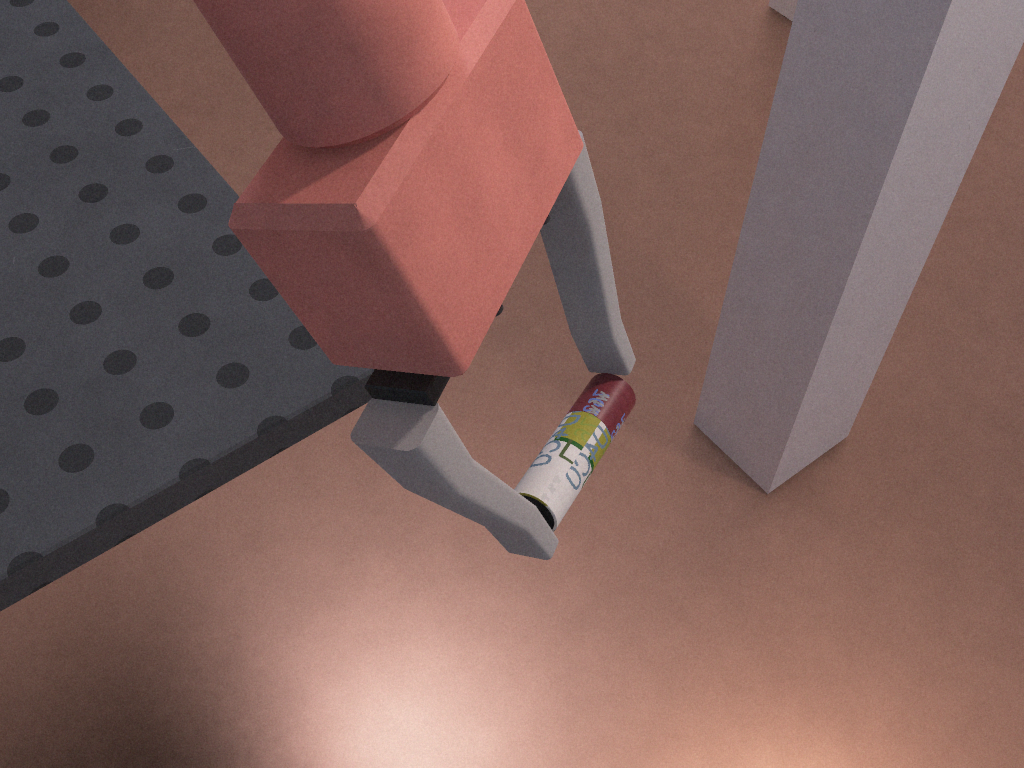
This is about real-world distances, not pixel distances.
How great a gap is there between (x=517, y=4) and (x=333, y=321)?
9.2cm

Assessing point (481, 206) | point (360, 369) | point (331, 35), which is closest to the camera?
point (331, 35)

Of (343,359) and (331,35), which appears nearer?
(331,35)

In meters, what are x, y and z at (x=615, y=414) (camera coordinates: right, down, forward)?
(0.036, 0.011, 0.376)

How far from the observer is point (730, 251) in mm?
2042

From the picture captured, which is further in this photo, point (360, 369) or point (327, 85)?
point (360, 369)

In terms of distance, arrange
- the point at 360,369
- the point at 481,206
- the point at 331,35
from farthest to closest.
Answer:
the point at 360,369
the point at 481,206
the point at 331,35

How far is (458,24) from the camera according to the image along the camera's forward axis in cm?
26.9

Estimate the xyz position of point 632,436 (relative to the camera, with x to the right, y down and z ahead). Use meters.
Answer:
(0.197, 0.086, 1.782)

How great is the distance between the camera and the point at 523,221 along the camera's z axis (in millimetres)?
287

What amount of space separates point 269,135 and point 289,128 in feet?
6.811

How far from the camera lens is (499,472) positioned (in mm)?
1736

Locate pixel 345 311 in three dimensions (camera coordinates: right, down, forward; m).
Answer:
(-0.041, -0.018, 0.266)

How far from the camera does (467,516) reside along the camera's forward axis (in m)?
0.326

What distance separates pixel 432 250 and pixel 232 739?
1367 millimetres

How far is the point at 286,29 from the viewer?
0.226 meters

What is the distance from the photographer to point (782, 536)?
1.671m

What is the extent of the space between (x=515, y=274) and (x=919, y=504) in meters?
1.574

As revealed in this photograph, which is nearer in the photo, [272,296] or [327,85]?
[327,85]

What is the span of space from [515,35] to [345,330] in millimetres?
86

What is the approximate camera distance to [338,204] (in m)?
0.238

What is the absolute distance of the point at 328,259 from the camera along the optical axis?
0.821 feet

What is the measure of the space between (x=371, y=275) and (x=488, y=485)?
0.277 ft
